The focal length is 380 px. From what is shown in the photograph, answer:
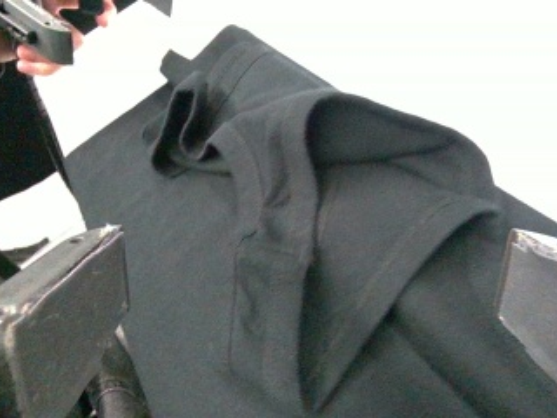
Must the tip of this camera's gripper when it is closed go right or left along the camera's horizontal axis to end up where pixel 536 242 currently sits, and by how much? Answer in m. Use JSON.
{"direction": "right", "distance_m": 0.048}

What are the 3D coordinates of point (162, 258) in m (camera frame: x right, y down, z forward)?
(-0.073, 0.031, 0.237)

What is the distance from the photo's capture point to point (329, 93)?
17.1cm

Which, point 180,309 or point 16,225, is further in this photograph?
point 16,225

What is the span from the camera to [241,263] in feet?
0.597

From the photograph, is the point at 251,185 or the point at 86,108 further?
the point at 86,108

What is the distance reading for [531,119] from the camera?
206 millimetres

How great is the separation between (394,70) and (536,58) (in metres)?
0.082

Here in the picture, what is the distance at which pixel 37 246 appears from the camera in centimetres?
127.8

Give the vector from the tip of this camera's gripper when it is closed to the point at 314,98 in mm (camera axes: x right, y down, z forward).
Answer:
(9, -56, 57)

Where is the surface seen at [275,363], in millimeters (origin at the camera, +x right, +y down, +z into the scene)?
(-1, 66, 161)

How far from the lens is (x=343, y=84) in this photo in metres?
0.270

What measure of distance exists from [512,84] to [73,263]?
0.247m

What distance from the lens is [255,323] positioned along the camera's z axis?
0.172 meters

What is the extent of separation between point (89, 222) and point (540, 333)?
282 millimetres

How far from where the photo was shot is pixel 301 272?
17.4 cm

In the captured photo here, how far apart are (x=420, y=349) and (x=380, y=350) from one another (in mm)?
16

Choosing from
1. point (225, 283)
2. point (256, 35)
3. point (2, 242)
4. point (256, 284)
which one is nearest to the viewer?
point (256, 284)

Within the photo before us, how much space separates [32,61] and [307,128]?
24.5 cm

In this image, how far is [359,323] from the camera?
0.546 ft

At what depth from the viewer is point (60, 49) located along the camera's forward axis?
213 mm

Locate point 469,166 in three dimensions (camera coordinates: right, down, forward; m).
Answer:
(0.091, -0.020, 0.181)

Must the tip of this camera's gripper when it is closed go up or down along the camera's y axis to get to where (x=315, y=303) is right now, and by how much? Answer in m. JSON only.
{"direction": "down", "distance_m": 0.038}

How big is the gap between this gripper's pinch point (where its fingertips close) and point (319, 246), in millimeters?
78

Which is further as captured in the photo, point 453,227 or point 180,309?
point 180,309

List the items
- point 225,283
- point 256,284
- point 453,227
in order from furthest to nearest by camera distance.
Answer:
1. point 225,283
2. point 256,284
3. point 453,227
